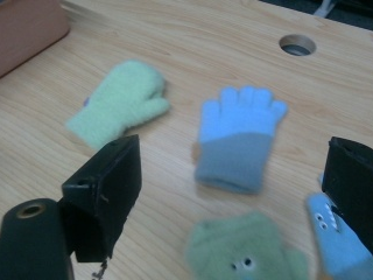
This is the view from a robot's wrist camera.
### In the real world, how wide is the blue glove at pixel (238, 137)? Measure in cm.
7.3cm

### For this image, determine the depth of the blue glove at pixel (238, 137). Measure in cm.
24.2cm

